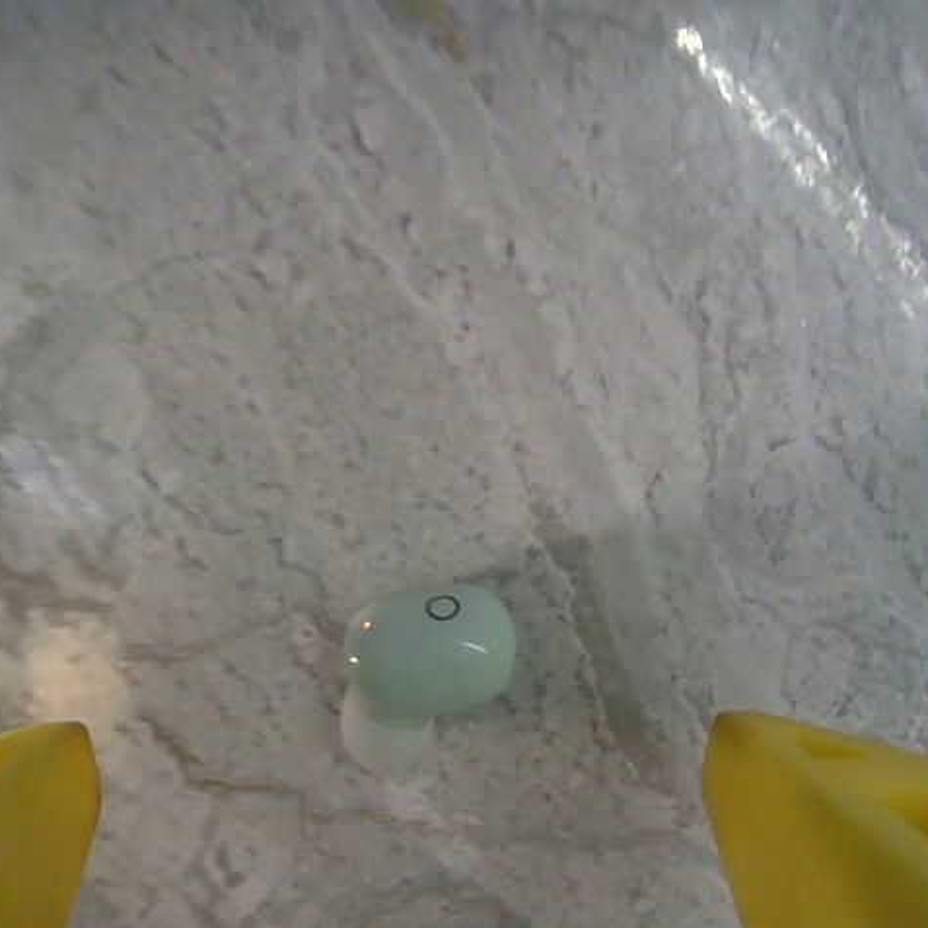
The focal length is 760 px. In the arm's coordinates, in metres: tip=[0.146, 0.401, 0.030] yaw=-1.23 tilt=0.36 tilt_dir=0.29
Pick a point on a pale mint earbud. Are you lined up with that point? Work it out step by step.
Pale mint earbud: pixel (432, 652)
Spot straight below the gripper: (400, 721)
Error right in the picture ≈ 0.005 m
Error up in the picture ≈ 0.010 m
Picture right, in the arm's axes = (cos(yaw), sin(yaw)) = (cos(-1.23), sin(-1.23)) = (0.334, -0.942)
Picture up, in the arm's axes = (-sin(yaw), cos(yaw)) = (0.942, 0.334)
Move = error right × picture right + error up × picture up = 0.005 × (0.334, -0.942) + 0.010 × (0.942, 0.334) = (0.011, -0.001) m
Target = tip + move = (0.146, 0.401) + (0.011, -0.001) = (0.157, 0.400) m
Length of the move = √(0.011² + (-0.001)²) = 0.011 m
Lined up (within 0.02 m)? 0.011 < 0.02, so yes
